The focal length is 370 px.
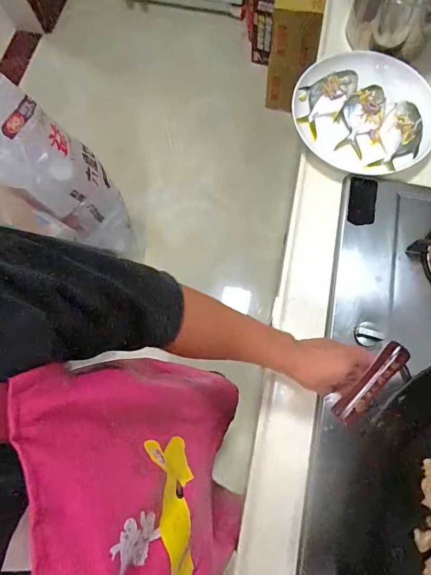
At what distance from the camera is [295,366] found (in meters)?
0.500

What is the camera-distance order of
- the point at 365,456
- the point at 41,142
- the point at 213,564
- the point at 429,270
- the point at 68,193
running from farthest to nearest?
1. the point at 68,193
2. the point at 41,142
3. the point at 429,270
4. the point at 365,456
5. the point at 213,564

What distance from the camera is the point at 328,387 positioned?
0.520 metres

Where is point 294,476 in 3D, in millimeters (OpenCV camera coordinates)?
(125, 287, 595)

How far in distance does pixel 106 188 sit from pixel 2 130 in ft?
1.131

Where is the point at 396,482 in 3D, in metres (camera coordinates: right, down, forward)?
(0.257, 0.270, 0.528)

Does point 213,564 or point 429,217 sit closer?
point 213,564

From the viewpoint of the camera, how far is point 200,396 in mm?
564

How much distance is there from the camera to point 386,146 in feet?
2.295

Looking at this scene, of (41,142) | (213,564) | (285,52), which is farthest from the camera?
(285,52)

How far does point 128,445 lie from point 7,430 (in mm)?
125

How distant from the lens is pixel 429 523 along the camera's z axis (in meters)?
0.493

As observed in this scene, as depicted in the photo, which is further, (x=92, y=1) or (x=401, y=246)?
(x=92, y=1)

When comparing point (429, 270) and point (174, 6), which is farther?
point (174, 6)

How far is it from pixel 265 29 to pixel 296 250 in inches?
52.28

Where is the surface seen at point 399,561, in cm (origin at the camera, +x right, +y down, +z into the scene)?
(24.5, 35.7, 50.4)

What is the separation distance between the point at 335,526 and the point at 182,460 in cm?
28.6

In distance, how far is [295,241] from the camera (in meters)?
0.693

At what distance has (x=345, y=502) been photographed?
21.86 inches

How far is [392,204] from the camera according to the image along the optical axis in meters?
0.669

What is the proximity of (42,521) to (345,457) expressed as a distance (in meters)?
0.480

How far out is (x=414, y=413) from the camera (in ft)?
1.761

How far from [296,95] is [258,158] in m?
1.348
